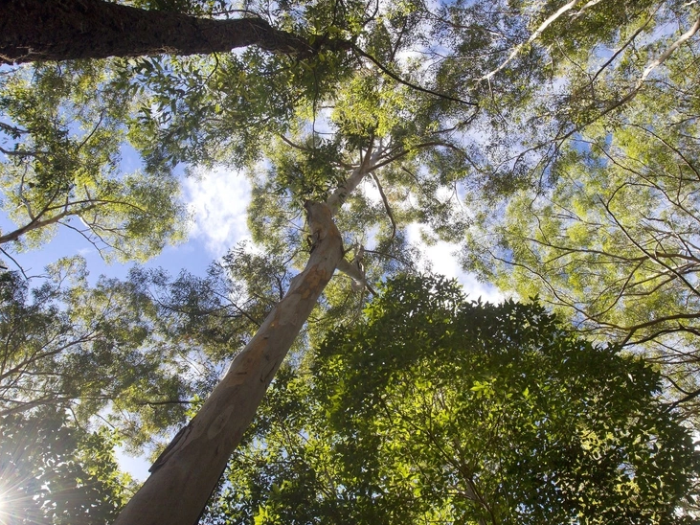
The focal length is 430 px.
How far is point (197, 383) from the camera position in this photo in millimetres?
10160

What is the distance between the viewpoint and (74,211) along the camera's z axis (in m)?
11.3

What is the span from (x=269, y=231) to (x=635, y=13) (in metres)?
9.90

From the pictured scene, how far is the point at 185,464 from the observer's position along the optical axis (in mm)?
3193

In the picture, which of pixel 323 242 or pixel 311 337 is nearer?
pixel 323 242

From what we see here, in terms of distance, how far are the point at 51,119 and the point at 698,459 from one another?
12.8 meters

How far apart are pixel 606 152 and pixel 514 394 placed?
884cm

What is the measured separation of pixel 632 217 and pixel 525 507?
10.2 m

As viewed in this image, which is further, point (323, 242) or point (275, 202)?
point (275, 202)

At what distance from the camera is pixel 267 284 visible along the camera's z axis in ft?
36.2

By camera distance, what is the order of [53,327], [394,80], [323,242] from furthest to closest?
[53,327], [394,80], [323,242]

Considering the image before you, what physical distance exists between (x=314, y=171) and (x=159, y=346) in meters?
7.07

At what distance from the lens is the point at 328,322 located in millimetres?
10964

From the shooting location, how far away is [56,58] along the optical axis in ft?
11.7

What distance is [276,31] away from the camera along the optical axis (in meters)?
5.83

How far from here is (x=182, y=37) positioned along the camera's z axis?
449 centimetres

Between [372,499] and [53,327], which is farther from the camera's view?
[53,327]

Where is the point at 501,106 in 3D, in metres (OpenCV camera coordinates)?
(3.47, -3.53, 9.76)

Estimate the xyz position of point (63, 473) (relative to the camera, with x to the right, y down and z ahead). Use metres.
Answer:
(-4.11, 3.05, 6.17)

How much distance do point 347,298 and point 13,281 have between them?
26.7 feet

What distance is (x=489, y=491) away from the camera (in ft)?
13.5

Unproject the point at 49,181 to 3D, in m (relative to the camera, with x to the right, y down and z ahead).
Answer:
(-6.50, -1.73, 9.53)

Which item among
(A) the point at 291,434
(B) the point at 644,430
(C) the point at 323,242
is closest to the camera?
(B) the point at 644,430
